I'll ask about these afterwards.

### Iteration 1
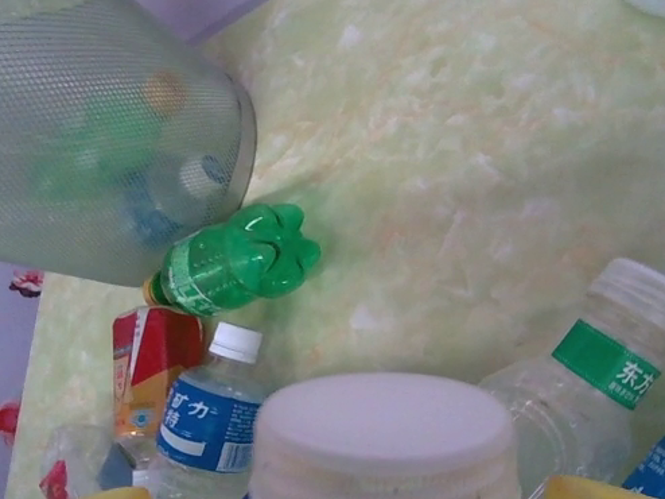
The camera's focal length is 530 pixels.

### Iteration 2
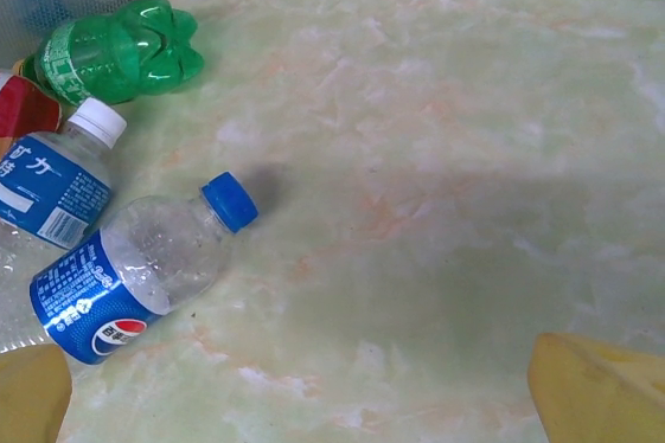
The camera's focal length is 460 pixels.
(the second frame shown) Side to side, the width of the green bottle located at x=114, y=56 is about 6 cm.
